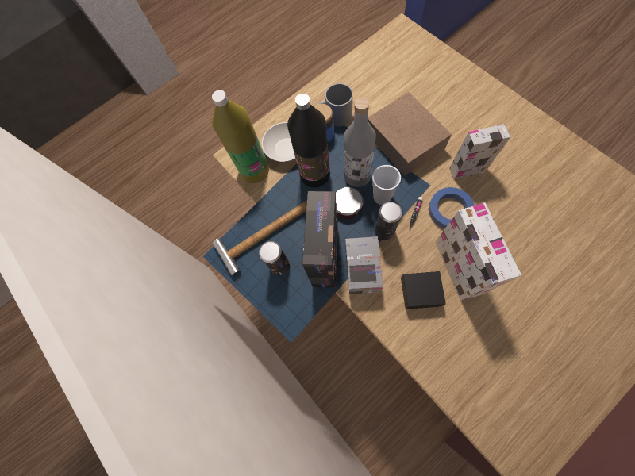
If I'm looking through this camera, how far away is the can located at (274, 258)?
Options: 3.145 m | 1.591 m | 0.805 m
0.805 m
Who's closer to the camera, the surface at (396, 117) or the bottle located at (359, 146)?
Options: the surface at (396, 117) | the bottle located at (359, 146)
the bottle located at (359, 146)
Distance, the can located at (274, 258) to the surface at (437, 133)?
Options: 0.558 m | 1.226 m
0.558 m
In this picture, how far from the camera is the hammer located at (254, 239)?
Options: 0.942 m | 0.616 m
0.942 m
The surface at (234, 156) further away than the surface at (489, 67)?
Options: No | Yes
No
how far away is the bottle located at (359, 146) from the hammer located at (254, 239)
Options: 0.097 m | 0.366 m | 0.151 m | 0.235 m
0.366 m
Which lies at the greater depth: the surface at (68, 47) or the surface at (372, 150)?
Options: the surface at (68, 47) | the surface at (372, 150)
the surface at (68, 47)
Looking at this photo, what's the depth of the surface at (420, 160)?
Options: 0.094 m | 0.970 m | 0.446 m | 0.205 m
0.970 m
